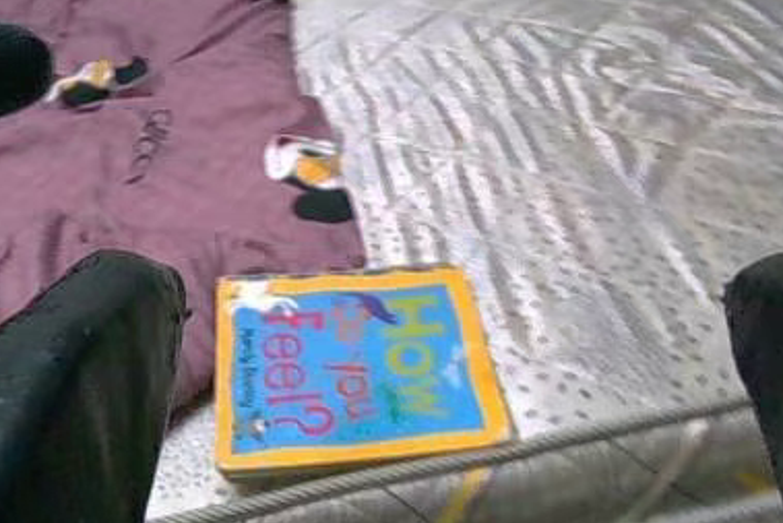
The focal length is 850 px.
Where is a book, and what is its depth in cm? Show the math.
Pixel: (343, 366)
Opposite edges: (215, 377), (492, 364)
Apparent size = √((492 - 215)² + (377 - 364)²) = 277 px
True size ≈ 18.5 cm
Depth = focal length × true size / apparent size = 850 × 18.5 / 277 = 56.8 cm
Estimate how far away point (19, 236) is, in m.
0.632
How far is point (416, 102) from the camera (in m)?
0.871
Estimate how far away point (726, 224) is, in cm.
67.6
